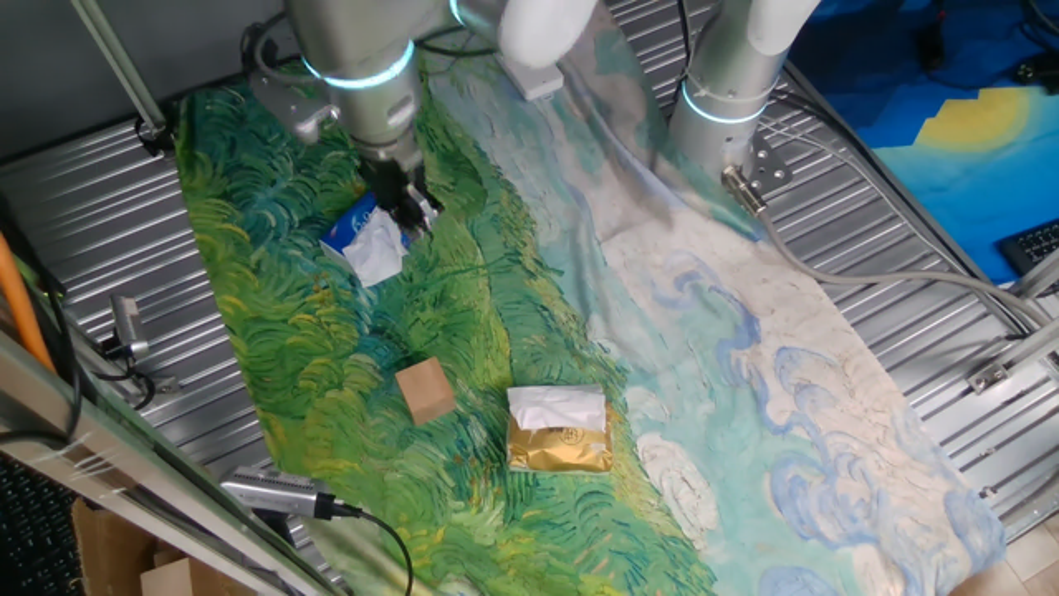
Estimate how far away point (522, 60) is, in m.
0.634
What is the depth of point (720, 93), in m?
1.038
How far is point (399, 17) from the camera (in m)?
0.632
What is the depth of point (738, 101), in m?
1.043
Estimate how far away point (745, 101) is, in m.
1.044
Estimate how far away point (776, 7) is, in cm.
88.5
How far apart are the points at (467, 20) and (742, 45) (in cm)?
45.7
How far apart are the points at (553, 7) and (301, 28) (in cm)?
20.6
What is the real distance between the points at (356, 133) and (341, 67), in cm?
9.1
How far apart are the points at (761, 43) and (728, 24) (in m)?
0.048
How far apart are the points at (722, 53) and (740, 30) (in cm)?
4.8
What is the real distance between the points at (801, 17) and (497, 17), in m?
0.495
